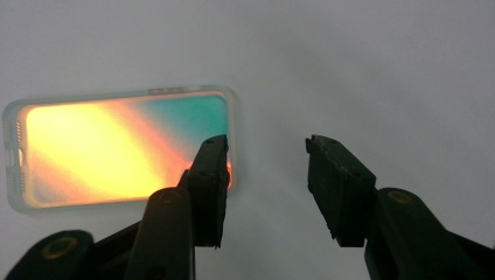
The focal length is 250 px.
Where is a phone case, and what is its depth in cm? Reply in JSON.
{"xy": [100, 148], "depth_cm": 17.0}
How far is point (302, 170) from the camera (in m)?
0.172
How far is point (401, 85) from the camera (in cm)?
17.4
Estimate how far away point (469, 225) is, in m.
0.172
